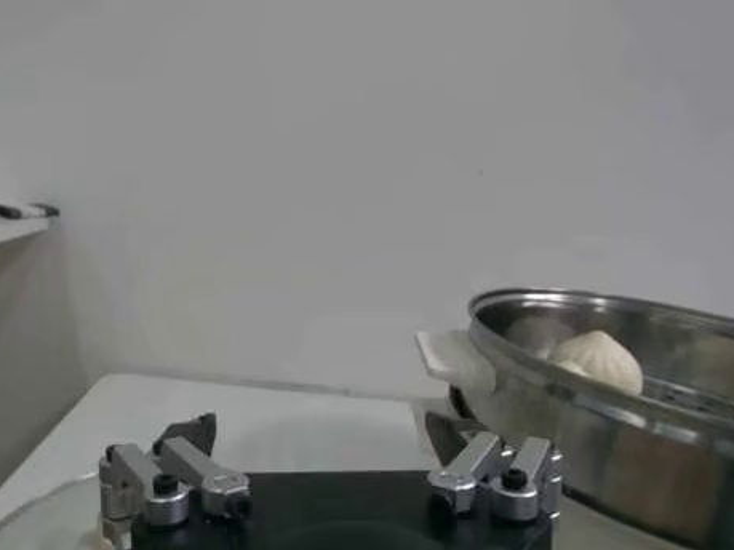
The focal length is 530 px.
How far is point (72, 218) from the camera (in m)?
0.732
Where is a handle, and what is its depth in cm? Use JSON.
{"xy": [456, 365], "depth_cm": 37.3}
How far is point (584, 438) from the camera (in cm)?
30.0
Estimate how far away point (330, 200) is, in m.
0.701
